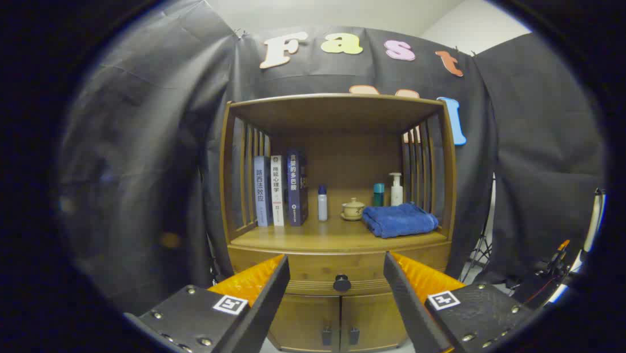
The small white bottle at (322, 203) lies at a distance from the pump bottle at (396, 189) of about 271 mm.
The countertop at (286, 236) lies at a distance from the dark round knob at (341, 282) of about 207 mm.
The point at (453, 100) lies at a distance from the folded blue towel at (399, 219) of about 893 mm.
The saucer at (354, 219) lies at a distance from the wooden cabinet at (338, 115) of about 391 mm.
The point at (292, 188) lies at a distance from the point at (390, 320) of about 533 mm.
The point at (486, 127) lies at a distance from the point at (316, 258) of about 1168 mm.
